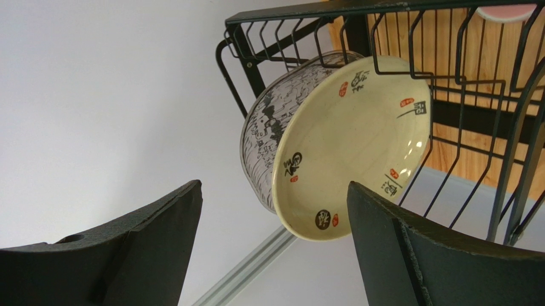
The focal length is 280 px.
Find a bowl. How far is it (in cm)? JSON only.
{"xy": [279, 101], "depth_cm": 19.2}
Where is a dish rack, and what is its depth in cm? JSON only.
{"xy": [481, 68], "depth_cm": 35.5}
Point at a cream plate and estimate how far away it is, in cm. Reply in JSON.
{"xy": [356, 135], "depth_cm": 21.9}
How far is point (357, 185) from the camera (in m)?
0.134
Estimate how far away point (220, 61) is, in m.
0.293
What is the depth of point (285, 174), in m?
0.194
